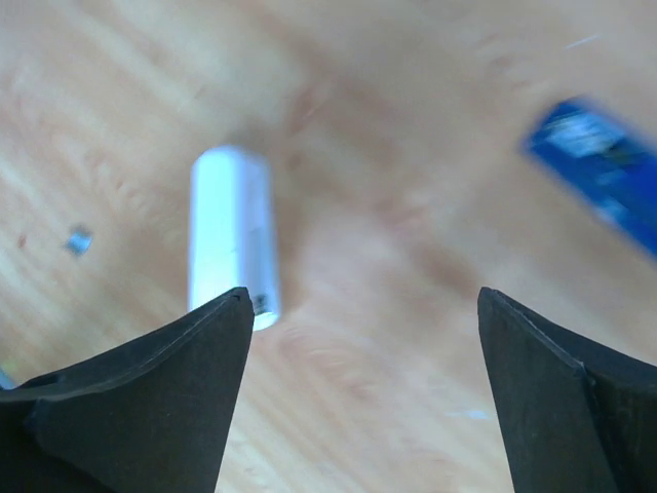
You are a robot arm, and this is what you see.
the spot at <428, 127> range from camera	25 cm.
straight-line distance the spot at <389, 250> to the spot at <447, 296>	4 cm.
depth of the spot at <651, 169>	19 cm.
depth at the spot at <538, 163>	24 cm.
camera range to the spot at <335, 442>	28 cm.
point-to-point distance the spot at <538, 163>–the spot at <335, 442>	21 cm.
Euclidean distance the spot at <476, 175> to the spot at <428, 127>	4 cm.
